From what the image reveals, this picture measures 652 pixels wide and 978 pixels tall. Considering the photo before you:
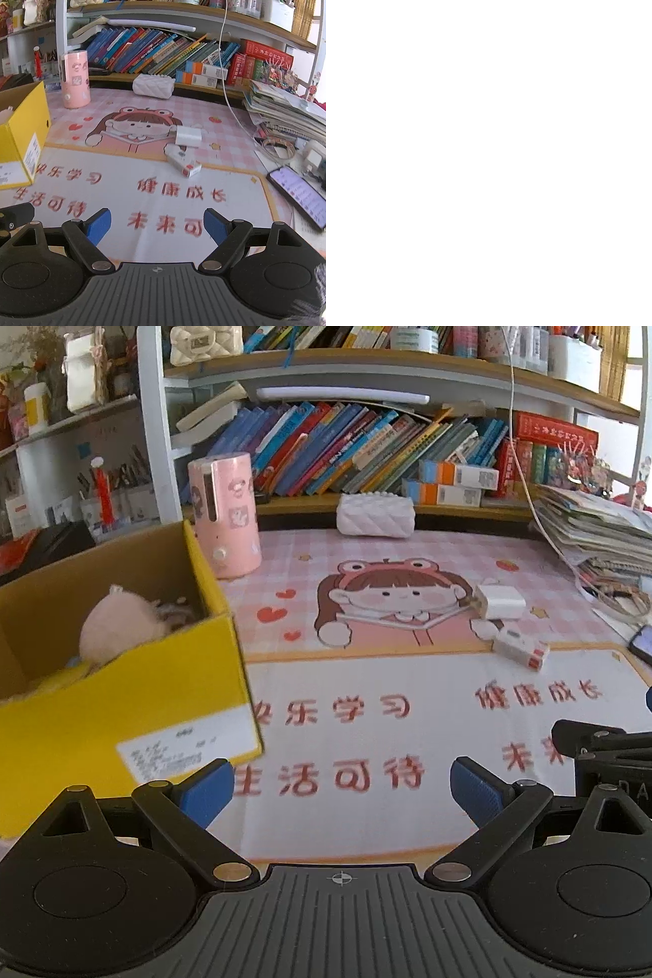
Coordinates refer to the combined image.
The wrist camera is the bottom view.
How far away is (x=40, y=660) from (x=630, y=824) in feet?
1.535

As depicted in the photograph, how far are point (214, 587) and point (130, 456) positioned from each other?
0.783 metres

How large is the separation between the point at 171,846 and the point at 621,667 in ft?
1.413

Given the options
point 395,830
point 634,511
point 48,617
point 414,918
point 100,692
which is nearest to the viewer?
point 414,918

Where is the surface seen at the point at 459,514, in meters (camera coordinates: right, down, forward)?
(0.239, -0.253, 0.618)

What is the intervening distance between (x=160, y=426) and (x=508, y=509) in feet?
2.140

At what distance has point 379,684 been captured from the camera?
0.310 m

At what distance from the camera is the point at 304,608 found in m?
0.413

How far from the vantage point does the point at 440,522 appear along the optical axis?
63.5 cm

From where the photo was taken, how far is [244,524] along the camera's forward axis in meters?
0.453

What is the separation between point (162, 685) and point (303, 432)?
59.6cm

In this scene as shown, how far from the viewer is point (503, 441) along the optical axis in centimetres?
58.6

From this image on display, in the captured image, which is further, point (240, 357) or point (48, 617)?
point (240, 357)

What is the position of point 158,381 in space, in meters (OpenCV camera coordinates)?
(-0.285, -0.456, 0.460)

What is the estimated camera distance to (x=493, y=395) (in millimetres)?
622

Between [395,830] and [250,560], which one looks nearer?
[395,830]

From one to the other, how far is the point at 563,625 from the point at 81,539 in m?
0.859

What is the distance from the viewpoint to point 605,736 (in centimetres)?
13.1

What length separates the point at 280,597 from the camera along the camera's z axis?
1.423ft

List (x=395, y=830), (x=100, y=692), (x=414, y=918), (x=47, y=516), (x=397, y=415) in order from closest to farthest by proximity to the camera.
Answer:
(x=414, y=918) → (x=100, y=692) → (x=395, y=830) → (x=397, y=415) → (x=47, y=516)

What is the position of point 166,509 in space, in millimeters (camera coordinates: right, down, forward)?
(-292, -261, 606)

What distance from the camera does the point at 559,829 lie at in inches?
3.00
